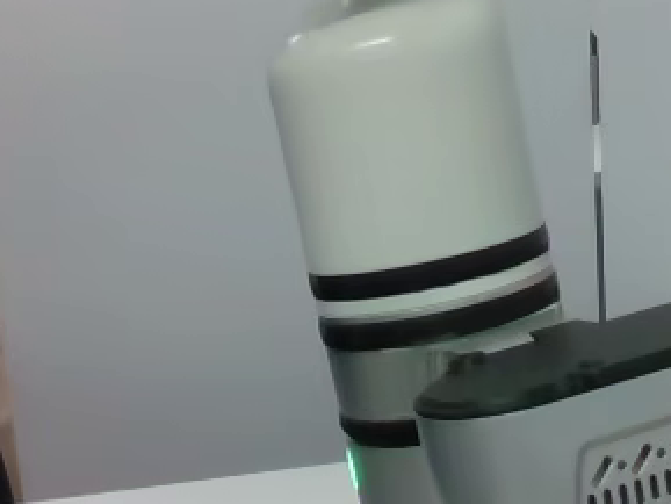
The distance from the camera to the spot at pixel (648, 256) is 902 millimetres.
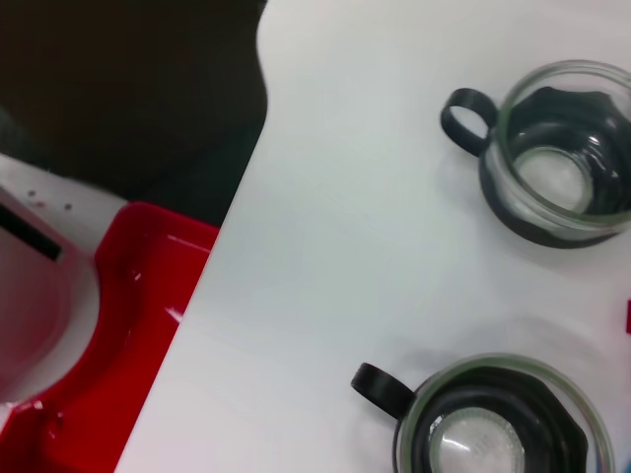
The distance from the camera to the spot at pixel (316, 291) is 287 millimetres.
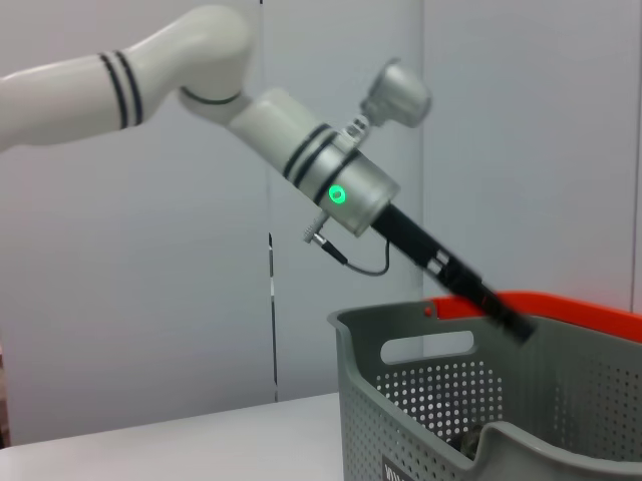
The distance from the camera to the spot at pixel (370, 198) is 531 millimetres.
